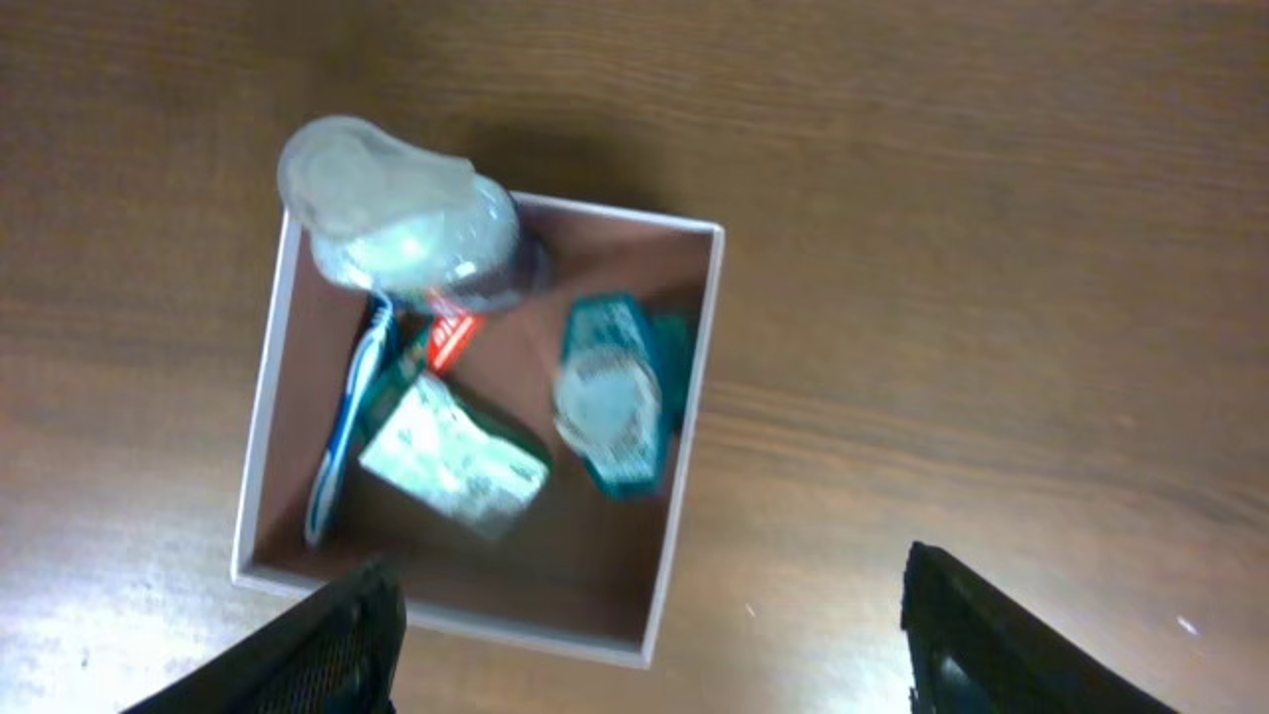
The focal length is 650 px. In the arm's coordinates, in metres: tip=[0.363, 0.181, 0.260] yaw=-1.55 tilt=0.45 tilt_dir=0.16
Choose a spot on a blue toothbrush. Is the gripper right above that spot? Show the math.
Blue toothbrush: pixel (377, 340)
Where the gripper would land: (661, 425)
Error right in the picture ≈ -0.153 m
Error up in the picture ≈ 0.045 m
Picture right, in the arm's axes = (cos(yaw), sin(yaw)) = (cos(-1.55), sin(-1.55)) = (0.021, -1.000)
Picture up, in the arm's axes = (-sin(yaw), cos(yaw)) = (1.000, 0.021)
Move = error right * picture right + error up * picture up = -0.153 * (0.021, -1.000) + 0.045 * (1.000, 0.021) = (0.042, 0.154) m
Goal = tip + move = (0.363, 0.181) + (0.042, 0.154) = (0.405, 0.335) m
Length of the move = sqrt(0.042^2 + 0.154^2) = 0.160 m
Lined up (within 0.02 m)? 0.160 >= 0.02, so no
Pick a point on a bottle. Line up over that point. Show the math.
Bottle: pixel (421, 238)
Where the gripper would land: (661, 425)
Error right in the picture ≈ -0.080 m
Error up in the picture ≈ 0.076 m
Picture right, in the arm's axes = (cos(yaw), sin(yaw)) = (cos(-1.55), sin(-1.55)) = (0.021, -1.000)
Picture up, in the arm's axes = (-sin(yaw), cos(yaw)) = (1.000, 0.021)
Move = error right * picture right + error up * picture up = -0.080 * (0.021, -1.000) + 0.076 * (1.000, 0.021) = (0.074, 0.082) m
Goal = tip + move = (0.363, 0.181) + (0.074, 0.082) = (0.437, 0.263) m
Length of the move = sqrt(0.074^2 + 0.082^2) = 0.110 m
Lined up before the move (within 0.02 m)? 0.110 >= 0.02, so no
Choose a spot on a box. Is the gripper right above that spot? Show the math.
Box: pixel (558, 592)
Where the gripper would land: (661, 425)
Error right in the picture ≈ -0.055 m
Error up in the picture ≈ -0.090 m
Picture right, in the arm's axes = (cos(yaw), sin(yaw)) = (cos(-1.55), sin(-1.55)) = (0.021, -1.000)
Picture up, in the arm's axes = (-sin(yaw), cos(yaw)) = (1.000, 0.021)
Move = error right * picture right + error up * picture up = -0.055 * (0.021, -1.000) + (-0.090) * (1.000, 0.021) = (-0.091, 0.053) m
Goal = tip + move = (0.363, 0.181) + (-0.091, 0.053) = (0.272, 0.234) m
Length of the move = sqrt((-0.091)^2 + 0.053^2) = 0.105 m
Lined up (within 0.02 m)? 0.105 >= 0.02, so no
